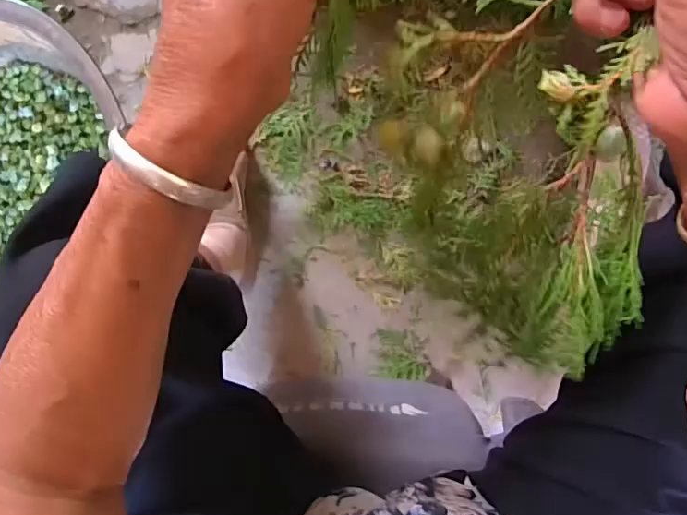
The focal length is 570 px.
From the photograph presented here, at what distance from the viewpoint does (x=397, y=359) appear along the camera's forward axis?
0.722 m

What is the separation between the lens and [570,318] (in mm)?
284

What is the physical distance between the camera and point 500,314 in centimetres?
33.1

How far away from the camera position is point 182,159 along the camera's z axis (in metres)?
0.190

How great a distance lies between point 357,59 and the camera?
0.642 meters

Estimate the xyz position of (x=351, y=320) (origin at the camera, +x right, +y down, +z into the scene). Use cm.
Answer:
(0.9, 8.0, 71.5)

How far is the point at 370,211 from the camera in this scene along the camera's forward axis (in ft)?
2.244

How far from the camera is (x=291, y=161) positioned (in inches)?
26.47

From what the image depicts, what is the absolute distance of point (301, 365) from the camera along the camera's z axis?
2.420 ft

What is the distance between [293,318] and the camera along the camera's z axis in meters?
0.722
